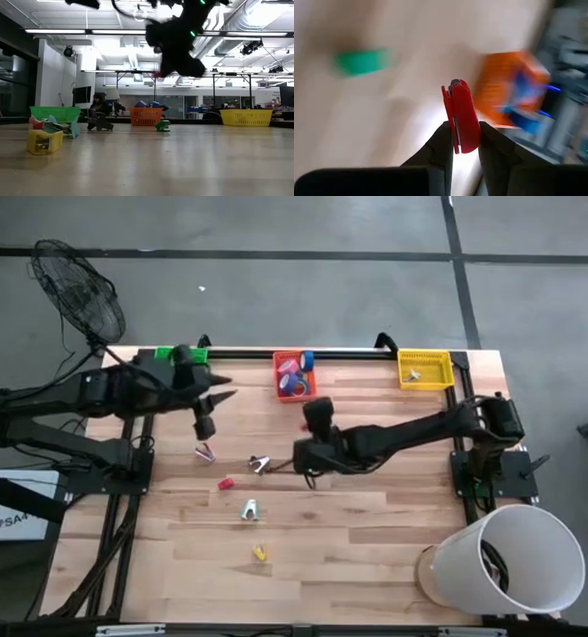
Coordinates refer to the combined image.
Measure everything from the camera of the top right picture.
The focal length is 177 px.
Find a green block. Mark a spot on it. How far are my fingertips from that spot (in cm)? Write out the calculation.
Where the fingertips would meet: at (467, 128), depth: about 10.9 cm
Green block: at (361, 60), depth: about 13.4 cm
Forward = object depth - fingertip depth = 13.4 - 10.9 = 2.5 cm
Right of the fingertips: about -7.9 cm
Down from the fingertips: about -4.7 cm
Total distance = sqrt(forward^2 + right^2 + down^2) = sqrt(2.5^2 + (-7.9)^2 + (-4.7)^2) = 9.5 cm
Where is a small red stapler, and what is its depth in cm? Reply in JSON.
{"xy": [461, 115], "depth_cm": 9.0}
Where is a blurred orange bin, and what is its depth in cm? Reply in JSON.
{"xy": [513, 95], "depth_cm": 26.6}
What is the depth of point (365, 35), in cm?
14.8
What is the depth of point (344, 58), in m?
0.129
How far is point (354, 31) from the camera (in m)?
0.141
